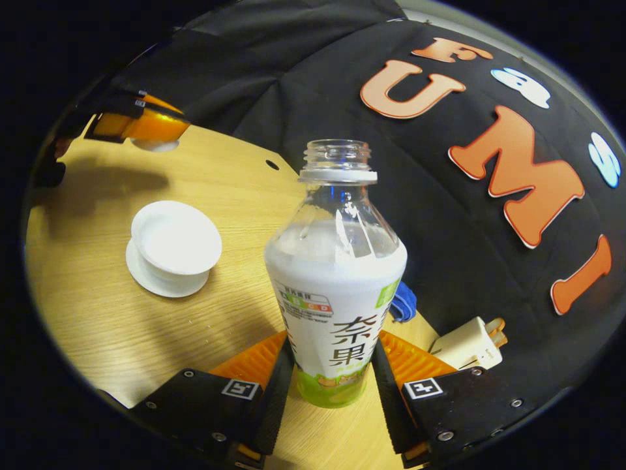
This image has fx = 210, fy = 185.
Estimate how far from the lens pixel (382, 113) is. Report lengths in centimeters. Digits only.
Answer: 47.8
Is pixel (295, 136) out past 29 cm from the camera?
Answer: Yes
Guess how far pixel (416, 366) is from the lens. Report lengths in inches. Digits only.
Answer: 3.0
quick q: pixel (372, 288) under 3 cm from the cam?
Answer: No
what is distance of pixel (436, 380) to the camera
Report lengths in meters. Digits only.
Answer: 0.056
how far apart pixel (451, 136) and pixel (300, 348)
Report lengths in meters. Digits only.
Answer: 0.592
